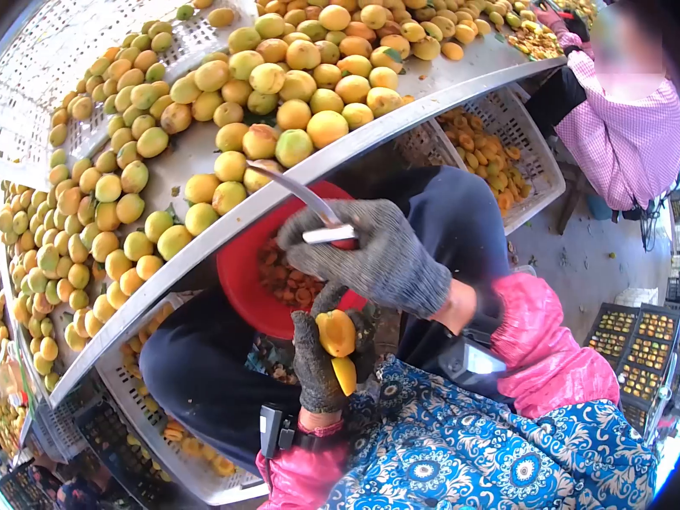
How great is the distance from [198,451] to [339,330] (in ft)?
2.065

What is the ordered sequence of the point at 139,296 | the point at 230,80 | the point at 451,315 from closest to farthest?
1. the point at 451,315
2. the point at 139,296
3. the point at 230,80

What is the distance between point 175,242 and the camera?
0.904ft

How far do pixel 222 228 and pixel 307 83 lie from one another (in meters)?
0.218

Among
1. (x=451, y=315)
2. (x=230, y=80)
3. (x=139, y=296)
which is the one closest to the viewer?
(x=451, y=315)

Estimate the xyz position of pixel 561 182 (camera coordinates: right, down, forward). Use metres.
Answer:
(0.612, -0.211, 0.506)

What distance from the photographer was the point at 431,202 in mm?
288

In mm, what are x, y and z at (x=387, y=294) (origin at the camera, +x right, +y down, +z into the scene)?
(33, 27, 179)

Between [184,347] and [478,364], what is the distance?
30.3cm

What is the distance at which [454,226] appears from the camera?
0.270 meters

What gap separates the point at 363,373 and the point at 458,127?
0.745 metres

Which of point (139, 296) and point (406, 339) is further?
point (406, 339)

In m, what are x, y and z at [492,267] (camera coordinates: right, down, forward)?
(0.175, 0.011, 0.264)

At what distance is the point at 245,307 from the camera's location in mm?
474

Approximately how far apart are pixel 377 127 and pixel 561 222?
0.960m

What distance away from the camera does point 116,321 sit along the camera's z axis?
249 millimetres

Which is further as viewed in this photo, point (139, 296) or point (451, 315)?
point (139, 296)

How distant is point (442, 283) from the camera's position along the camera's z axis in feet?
0.636

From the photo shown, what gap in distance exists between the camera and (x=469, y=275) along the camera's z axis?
0.274 metres

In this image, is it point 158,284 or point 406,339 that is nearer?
point 158,284

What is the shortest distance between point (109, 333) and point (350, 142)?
0.406 m

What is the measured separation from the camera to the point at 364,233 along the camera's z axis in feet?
0.600

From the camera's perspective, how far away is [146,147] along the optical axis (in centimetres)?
28.5
